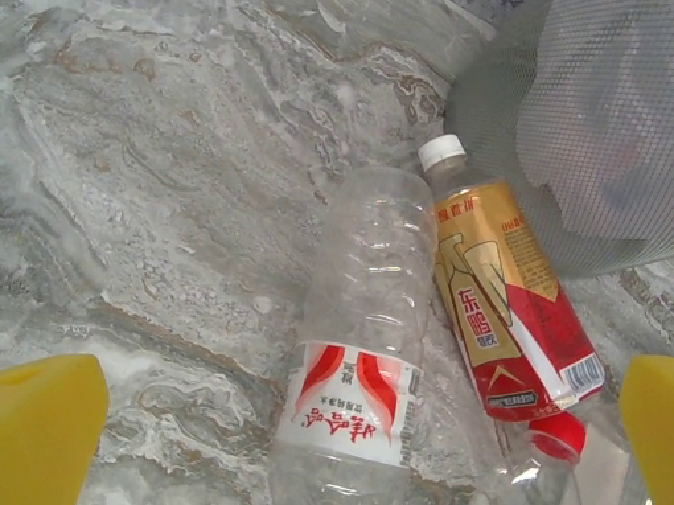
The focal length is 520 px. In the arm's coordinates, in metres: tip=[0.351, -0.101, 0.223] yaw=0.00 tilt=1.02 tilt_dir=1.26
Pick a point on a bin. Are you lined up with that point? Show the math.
Bin: pixel (613, 109)
Spot straight below the gripper: (180, 437)
Error right in the picture ≈ 0.160 m
Error up in the picture ≈ 0.143 m
Picture right, in the arm's axes = (cos(yaw), sin(yaw)) = (cos(0.00), sin(0.00)) = (1.000, 0.000)
Picture up, in the arm's axes = (-sin(yaw), cos(yaw)) = (0.000, 1.000)
Move = error right · picture right + error up · picture up = 0.160 · (1.000, 0.000) + 0.143 · (0.000, 1.000) = (0.160, 0.143) m
Goal = tip + move = (0.351, -0.101) + (0.160, 0.143) = (0.511, 0.042) m
Distance to move = √(0.160² + 0.143²) = 0.215 m
Lined up (within 0.02 m)? 0.215 ≥ 0.02, so no
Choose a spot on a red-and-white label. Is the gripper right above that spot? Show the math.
Red-and-white label: pixel (352, 401)
Spot straight below the gripper: (180, 437)
Error right in the picture ≈ 0.064 m
Error up in the picture ≈ 0.014 m
Picture right, in the arm's axes = (cos(yaw), sin(yaw)) = (cos(0.00), sin(0.00)) = (1.000, 0.000)
Picture up, in the arm's axes = (-sin(yaw), cos(yaw)) = (0.000, 1.000)
Move = error right · picture right + error up · picture up = 0.064 · (1.000, 0.000) + 0.014 · (0.000, 1.000) = (0.064, 0.014) m
Goal = tip + move = (0.351, -0.101) + (0.064, 0.014) = (0.415, -0.087) m
Distance to move = √(0.064² + 0.014²) = 0.066 m
Lined up (within 0.02 m)? 0.066 ≥ 0.02, so no
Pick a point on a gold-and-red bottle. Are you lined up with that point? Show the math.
Gold-and-red bottle: pixel (502, 316)
Spot straight below the gripper: (180, 437)
Error right in the picture ≈ 0.163 m
Error up in the picture ≈ 0.065 m
Picture right, in the arm's axes = (cos(yaw), sin(yaw)) = (cos(0.00), sin(0.00)) = (1.000, 0.000)
Picture up, in the arm's axes = (-sin(yaw), cos(yaw)) = (0.000, 1.000)
Move = error right · picture right + error up · picture up = 0.163 · (1.000, 0.000) + 0.065 · (0.000, 1.000) = (0.163, 0.065) m
Goal = tip + move = (0.351, -0.101) + (0.163, 0.065) = (0.514, -0.036) m
Distance to move = √(0.163² + 0.065²) = 0.175 m
Lined up (within 0.02 m)? 0.175 ≥ 0.02, so no
